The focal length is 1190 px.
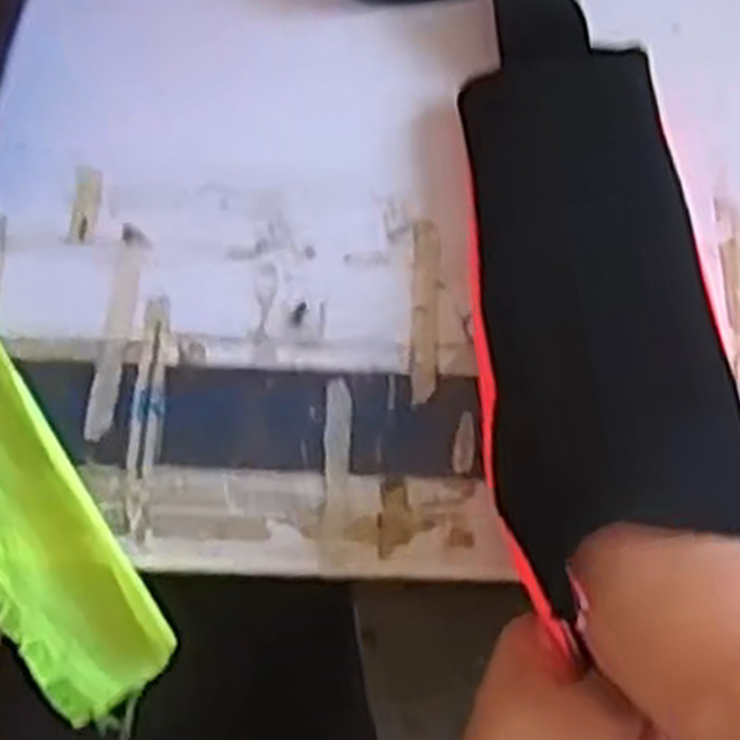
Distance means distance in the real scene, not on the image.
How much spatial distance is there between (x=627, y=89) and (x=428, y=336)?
12.4 centimetres

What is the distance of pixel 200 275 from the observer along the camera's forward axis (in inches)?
18.53

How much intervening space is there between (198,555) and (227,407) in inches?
2.09

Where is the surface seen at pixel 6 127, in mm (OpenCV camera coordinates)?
(-147, -99, 482)

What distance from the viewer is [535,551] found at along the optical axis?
1.264 feet

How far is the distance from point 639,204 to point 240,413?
169 mm

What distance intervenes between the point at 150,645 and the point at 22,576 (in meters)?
0.054

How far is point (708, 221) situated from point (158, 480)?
0.233 metres

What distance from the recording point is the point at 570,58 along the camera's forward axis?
0.458m

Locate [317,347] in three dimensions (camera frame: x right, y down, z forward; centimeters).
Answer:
(-2.0, -0.9, 45.9)

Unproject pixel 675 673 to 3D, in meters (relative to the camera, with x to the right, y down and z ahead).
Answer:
(0.087, 0.085, 0.350)

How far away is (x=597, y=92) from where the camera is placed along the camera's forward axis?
449 millimetres

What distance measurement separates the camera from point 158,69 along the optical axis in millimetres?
485

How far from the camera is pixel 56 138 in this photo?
482 millimetres

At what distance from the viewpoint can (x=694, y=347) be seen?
430 mm

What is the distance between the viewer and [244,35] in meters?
0.488

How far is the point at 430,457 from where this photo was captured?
448 millimetres

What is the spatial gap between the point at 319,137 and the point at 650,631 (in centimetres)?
23.4
